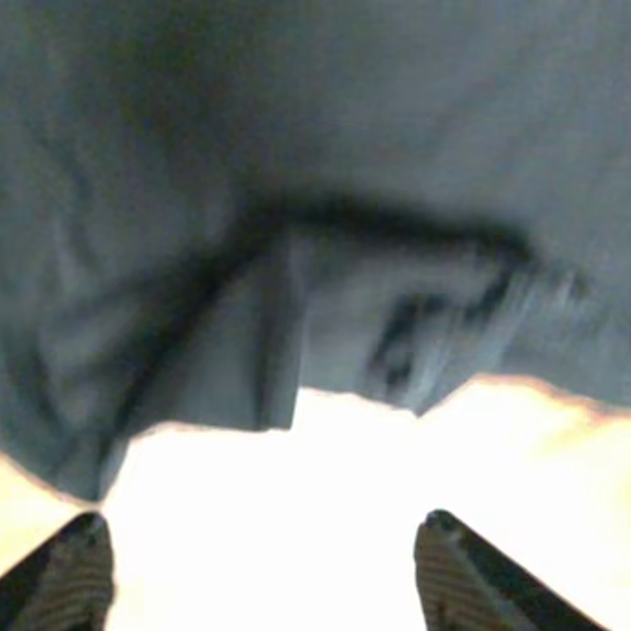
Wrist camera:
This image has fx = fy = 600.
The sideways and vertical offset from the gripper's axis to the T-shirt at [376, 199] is 4 centimetres right and 2 centimetres up.
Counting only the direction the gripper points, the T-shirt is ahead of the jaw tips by 14 centimetres.
